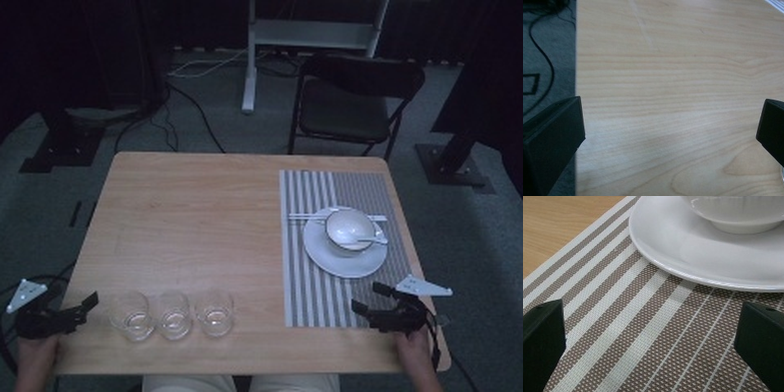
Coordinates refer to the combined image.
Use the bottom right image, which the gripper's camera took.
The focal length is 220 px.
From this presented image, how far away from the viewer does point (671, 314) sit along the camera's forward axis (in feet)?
0.484

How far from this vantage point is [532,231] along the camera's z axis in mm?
273

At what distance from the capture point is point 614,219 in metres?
0.250

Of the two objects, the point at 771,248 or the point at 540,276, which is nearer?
the point at 771,248

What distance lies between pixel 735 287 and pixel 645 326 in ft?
0.194

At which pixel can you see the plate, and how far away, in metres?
(738,252), 0.173 metres

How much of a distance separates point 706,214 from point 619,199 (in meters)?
0.158

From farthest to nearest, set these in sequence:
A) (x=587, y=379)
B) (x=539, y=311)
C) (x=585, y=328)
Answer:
(x=585, y=328) > (x=587, y=379) > (x=539, y=311)

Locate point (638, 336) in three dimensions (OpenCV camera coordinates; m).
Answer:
(-0.010, 0.027, 0.140)

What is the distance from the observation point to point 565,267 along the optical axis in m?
0.205

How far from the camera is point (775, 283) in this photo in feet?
0.434

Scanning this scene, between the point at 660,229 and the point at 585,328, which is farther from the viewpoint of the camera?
the point at 660,229

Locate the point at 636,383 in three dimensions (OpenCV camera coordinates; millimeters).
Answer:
(-10, 49, 120)

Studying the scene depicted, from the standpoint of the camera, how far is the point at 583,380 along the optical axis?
0.410 feet

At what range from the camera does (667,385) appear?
0.382 ft

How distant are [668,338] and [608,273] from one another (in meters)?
0.083

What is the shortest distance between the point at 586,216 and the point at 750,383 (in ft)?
0.815

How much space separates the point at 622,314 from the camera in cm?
15.4
